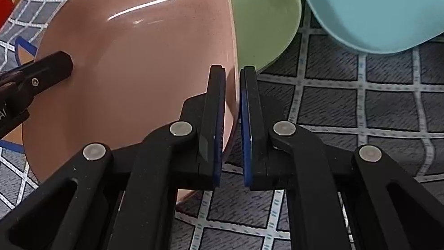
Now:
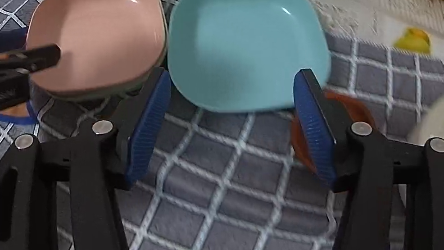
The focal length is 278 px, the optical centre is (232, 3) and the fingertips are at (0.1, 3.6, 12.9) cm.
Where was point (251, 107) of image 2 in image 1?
[413, 41]
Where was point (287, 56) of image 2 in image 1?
out of view
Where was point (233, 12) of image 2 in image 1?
out of view
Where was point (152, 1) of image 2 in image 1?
out of view
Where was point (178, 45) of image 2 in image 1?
out of view
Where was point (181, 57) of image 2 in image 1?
[316, 4]
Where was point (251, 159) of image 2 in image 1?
[432, 98]
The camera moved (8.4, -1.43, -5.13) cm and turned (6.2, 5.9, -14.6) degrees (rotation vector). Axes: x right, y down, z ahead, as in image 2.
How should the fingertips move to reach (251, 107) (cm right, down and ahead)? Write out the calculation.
In image 1: (413, 41)
Lens distortion: too large to triangulate
Estimated depth ≈ 20.5 cm
Right of the camera ≈ 1.5 cm
Down from the camera ≈ 8.1 cm
Offset = (right, down, depth) − fingertips = (1.5, 8.1, 20.5) − (0.1, 3.6, 12.9) = (1.4, 4.5, 7.6) cm
Would the fingertips close on that exact spot? no
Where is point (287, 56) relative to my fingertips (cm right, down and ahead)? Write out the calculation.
In image 1: out of view, so can't triangulate
Estimated depth ≈ 26.4 cm
Right of the camera = (x − centre x) × depth / focal length = (287 − 232) × 26.4 / 278 = 5.2 cm
Down from the camera = (y − centre y) × depth / focal length = (56 − 3) × 26.4 / 278 = 5.0 cm
Offset = (right, down, depth) − fingertips = (5.2, 5.0, 26.4) − (0.1, 3.6, 12.9) = (5.1, 1.4, 13.5) cm
Would the fingertips close on that exact spot? no
